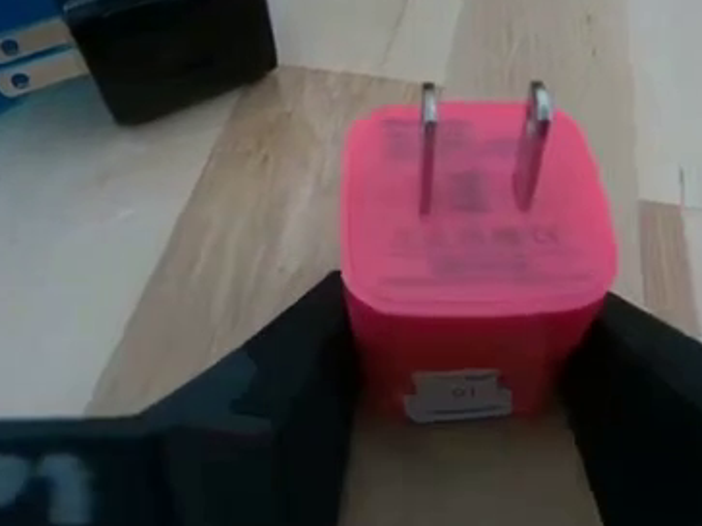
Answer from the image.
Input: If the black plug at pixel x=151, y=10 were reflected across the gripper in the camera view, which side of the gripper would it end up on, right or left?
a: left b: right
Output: b
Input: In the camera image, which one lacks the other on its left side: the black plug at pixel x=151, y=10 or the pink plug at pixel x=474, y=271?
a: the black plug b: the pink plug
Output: a
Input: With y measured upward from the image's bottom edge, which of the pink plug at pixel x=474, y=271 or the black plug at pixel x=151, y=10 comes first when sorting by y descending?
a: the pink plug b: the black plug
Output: b
